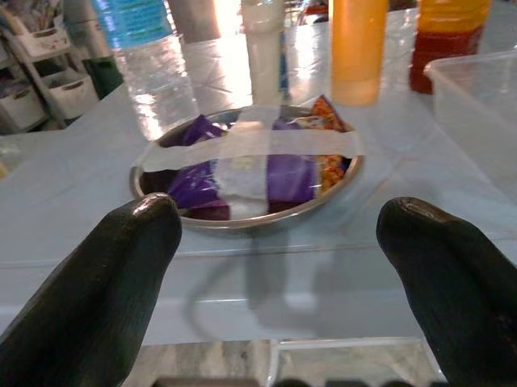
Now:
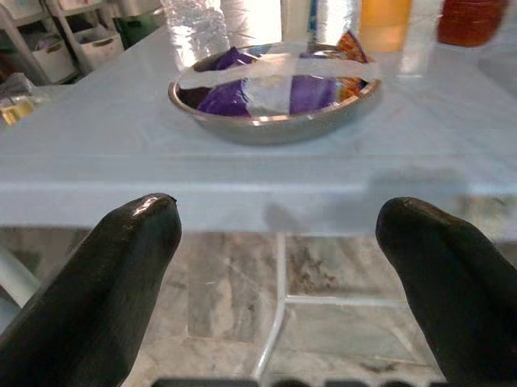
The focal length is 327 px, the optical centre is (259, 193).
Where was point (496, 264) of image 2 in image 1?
on the gripper
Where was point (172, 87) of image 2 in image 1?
[134, 174]
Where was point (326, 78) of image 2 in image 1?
[304, 157]
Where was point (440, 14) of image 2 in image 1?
[411, 63]
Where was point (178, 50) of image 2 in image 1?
[143, 118]
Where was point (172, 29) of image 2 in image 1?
[134, 98]
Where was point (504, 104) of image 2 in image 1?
[490, 166]
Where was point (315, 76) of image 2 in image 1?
[291, 153]
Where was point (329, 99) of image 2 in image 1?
[310, 182]
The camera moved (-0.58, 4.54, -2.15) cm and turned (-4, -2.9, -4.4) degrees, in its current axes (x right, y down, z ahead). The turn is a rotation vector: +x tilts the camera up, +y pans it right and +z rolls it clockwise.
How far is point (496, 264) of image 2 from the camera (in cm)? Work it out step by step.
Match in image 1: it moves with the camera, so can't triangulate
Depth by eye ~ 6.3 cm
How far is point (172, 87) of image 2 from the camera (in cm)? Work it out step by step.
Match in image 1: (134, 174)
Lens distortion: small
Without the rotation = (134, 174) rotated by (4, 2.9, 4.4) degrees = (154, 143)
Shift in y = 143 - 87 = 56 px
Pixels from centre = 143 - 193 = -50 px
Depth = (focal length * move down - pixels from centre * move ahead) / shift = (327 * 4.54 - (-50) * (-2.15)) / 56 = (1484.58 - 107.5) / 56 = 1377.08 / 56 = 24.6 cm
